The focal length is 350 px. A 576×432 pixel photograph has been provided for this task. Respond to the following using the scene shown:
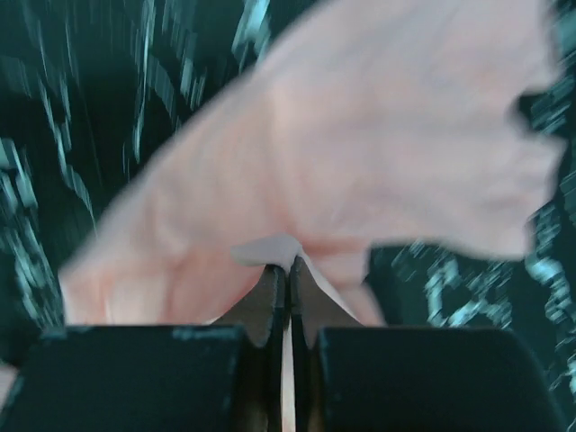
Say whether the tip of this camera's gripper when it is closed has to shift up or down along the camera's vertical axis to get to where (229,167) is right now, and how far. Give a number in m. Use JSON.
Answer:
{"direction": "up", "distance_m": 0.052}

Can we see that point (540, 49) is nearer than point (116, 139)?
No

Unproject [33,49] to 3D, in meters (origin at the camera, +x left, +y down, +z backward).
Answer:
(0.160, -0.106, -0.216)

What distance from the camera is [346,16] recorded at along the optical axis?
0.234m

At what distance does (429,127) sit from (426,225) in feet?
0.234

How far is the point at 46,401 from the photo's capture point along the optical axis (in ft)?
0.100

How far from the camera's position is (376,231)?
0.254 m

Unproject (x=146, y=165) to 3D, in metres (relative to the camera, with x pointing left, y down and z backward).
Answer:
(0.097, -0.037, -0.235)

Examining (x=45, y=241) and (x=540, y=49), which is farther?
(x=540, y=49)

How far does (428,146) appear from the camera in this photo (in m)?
0.248

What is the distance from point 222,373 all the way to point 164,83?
23.5 centimetres

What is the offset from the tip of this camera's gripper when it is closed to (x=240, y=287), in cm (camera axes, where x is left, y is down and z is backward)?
(3.3, 2.7, -9.3)

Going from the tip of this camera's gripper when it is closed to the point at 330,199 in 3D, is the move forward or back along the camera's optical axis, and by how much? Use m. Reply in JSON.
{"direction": "forward", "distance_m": 0.087}

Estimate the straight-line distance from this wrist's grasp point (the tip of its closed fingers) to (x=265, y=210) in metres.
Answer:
0.083

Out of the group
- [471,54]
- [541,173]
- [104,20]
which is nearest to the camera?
[104,20]

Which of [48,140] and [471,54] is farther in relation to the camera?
[471,54]

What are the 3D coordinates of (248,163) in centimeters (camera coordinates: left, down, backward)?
(2.7, -3.6, -22.2)

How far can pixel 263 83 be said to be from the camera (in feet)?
0.751

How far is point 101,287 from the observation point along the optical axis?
231mm

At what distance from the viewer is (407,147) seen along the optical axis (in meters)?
0.245

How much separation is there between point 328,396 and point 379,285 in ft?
0.819

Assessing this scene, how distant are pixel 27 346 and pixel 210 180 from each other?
0.172 m

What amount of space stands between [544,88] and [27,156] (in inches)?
14.63

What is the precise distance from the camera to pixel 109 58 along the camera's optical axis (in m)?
0.223

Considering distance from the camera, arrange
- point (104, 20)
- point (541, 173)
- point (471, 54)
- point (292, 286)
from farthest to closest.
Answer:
point (541, 173) > point (471, 54) > point (104, 20) > point (292, 286)

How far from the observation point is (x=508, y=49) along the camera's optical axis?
0.254m

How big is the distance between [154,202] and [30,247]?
0.290 feet
